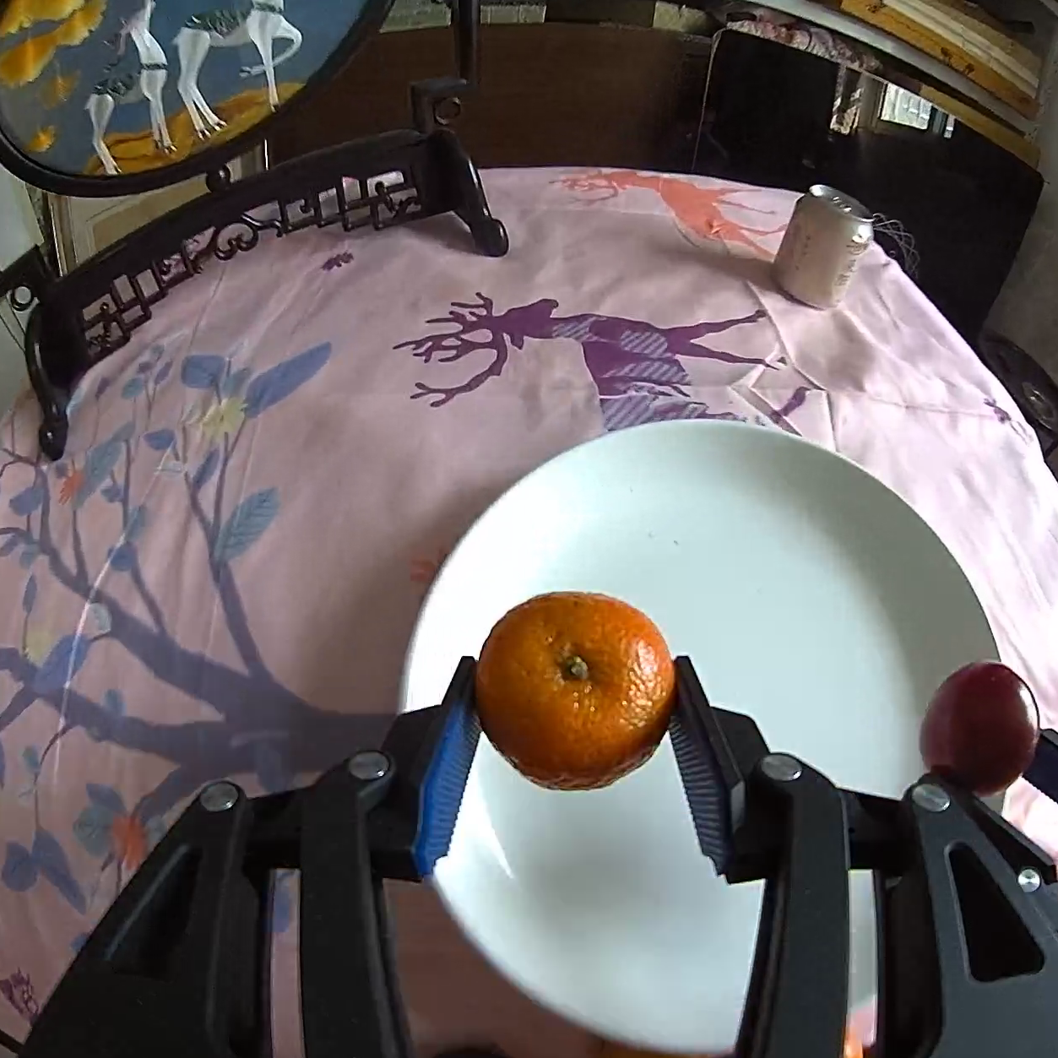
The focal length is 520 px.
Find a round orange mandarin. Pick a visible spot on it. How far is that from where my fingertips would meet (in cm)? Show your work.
Where the fingertips would meet: at (571, 670), depth ≈ 13.1 cm
Round orange mandarin: at (576, 689), depth ≈ 9.9 cm
Forward = object depth − fingertip depth = 9.9 − 13.1 = -3.2 cm
Right of the fingertips ≈ 0.1 cm
Down from the fingertips ≈ -0.5 cm
Total distance = √(forward² + right² + down²) = √((-3.2)² + 0.1² + (-0.5)²) = 3.2 cm
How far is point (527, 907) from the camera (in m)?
0.136
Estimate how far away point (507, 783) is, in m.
0.166
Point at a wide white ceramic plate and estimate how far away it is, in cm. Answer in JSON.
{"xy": [825, 541], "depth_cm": 22.6}
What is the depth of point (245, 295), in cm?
30.8
